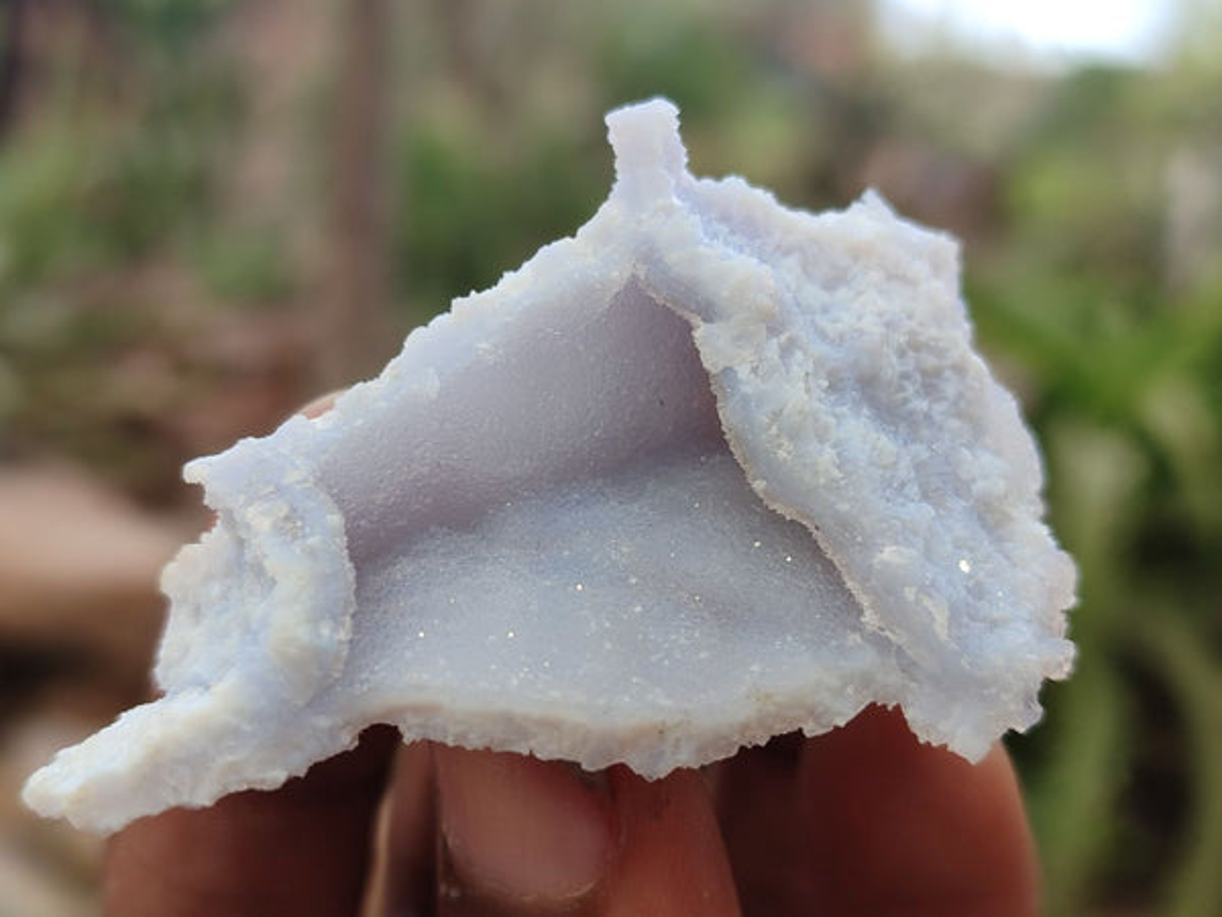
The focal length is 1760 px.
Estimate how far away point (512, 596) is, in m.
0.109
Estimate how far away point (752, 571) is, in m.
0.110
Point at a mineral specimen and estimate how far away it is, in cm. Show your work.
Location: (620, 516)
Endpoints: (33, 777), (1011, 402)
Size in pixels = sqrt((1011 - 33)**2 + (777 - 402)**2) = 1047 px
Real size ~ 6.5 cm
Distance from the camera = focal length * real size / size in pixels = 1760 * 6.5 / 1047 = 10.9 cm
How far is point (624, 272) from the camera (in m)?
0.108
